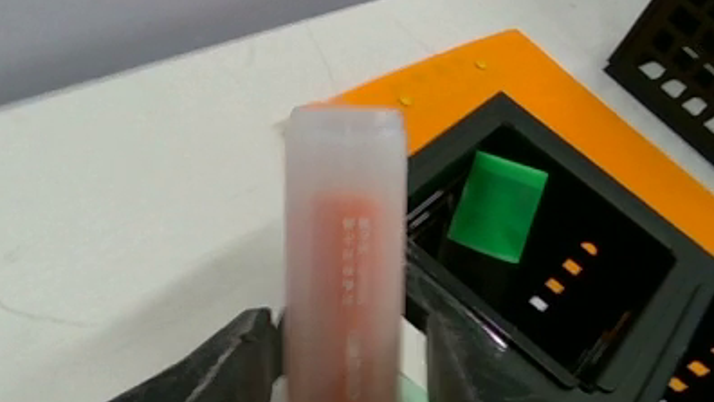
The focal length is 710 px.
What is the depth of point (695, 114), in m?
0.541
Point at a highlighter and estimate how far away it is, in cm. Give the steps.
Position in the image: (345, 262)
Edges: (287, 383), (397, 383)
Size in the image = 397 - 287 = 110 px
Real size ≈ 2.2 cm
Depth = focal length · real size / size in the image = 710 · 2.2 / 110 = 14.2 cm
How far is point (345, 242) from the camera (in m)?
0.135
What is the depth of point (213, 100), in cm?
40.3
